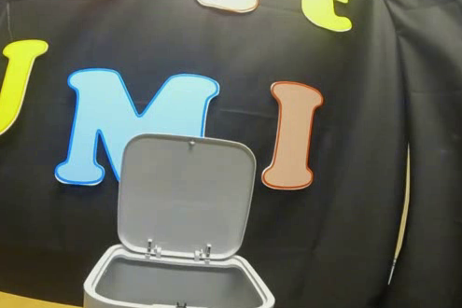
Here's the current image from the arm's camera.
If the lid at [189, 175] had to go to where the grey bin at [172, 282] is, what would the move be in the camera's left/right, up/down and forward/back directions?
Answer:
Left 2.6 centimetres, down 18.2 centimetres, forward 3.3 centimetres
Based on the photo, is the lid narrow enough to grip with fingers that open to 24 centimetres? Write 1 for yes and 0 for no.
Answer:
1
